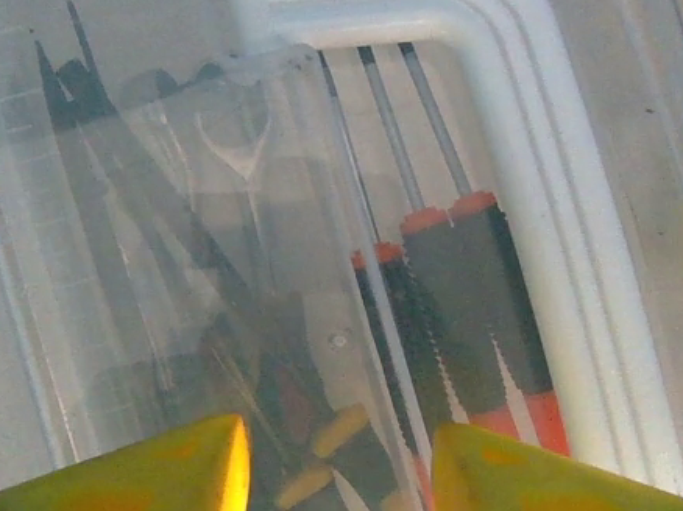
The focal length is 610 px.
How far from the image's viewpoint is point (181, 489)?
0.229 feet

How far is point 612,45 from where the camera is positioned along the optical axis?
22.8 centimetres

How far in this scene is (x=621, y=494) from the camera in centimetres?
6.9

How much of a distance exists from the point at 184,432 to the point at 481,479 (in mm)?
41

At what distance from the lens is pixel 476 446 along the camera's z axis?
0.081 m

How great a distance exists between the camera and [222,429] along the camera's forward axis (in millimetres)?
86

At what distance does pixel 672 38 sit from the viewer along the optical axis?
0.758 ft

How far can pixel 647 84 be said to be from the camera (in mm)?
229

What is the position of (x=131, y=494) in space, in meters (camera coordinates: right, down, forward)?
(-0.025, 0.028, 0.071)

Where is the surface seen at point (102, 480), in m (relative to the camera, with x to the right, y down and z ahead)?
(-0.028, 0.027, 0.072)

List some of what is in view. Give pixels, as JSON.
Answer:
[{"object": "white moulded handle", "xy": [516, 142]}]

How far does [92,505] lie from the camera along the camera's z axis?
71mm
